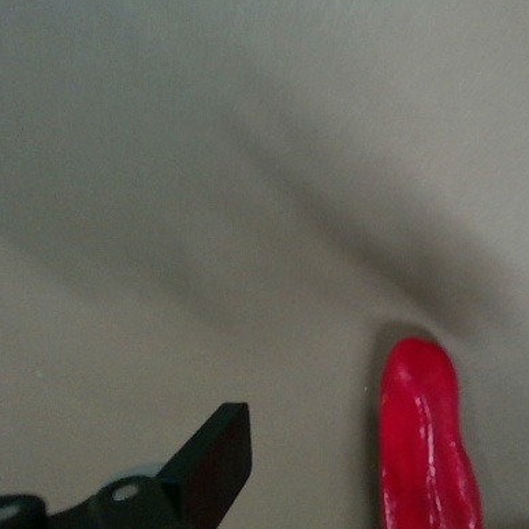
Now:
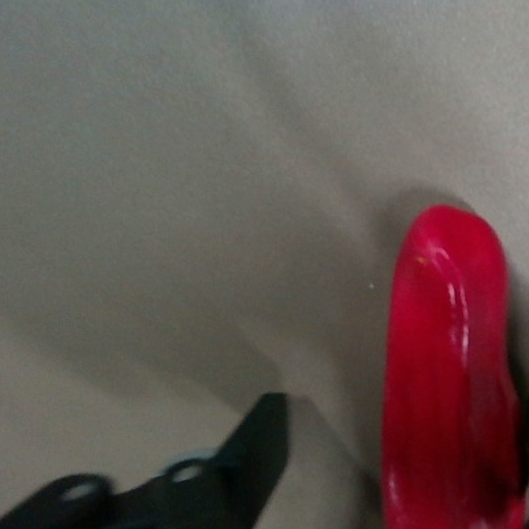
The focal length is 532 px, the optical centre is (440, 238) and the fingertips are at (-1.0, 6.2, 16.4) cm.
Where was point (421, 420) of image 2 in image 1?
[405, 487]
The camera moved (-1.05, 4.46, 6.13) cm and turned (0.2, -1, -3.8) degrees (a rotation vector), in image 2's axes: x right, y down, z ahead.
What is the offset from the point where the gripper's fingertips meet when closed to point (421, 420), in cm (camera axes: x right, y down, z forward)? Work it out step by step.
Match in image 1: (405, 487)
Lens distortion: small
With the camera's turn undone = (405, 487) rotated by (-0.2, 1, 3.8) degrees = (398, 486)
Shift in y = 486 - 420 = 66 px
Pixels from centre = 486 - 238 = 248 px
Depth = (focal length * move down - pixels from centre * move ahead) / shift = (532 * 4.46 - 248 * 6.13) / 66 = (2372.72 - 1520.24) / 66 = 852.48 / 66 = 12.9 cm
Right of the camera = (x - centre x) * depth / focal length = (421 - 440) * 12.9 / 532 = -0.5 cm
Down from the camera = (y - centre y) * depth / focal length = (420 - 238) * 12.9 / 532 = 4.4 cm
From the fingertips = (right, down, depth) - fingertips = (-0.5, 4.4, 12.9) - (-1.0, 6.2, 16.4) = (0.5, -1.8, -3.5) cm
Between the fingers? no
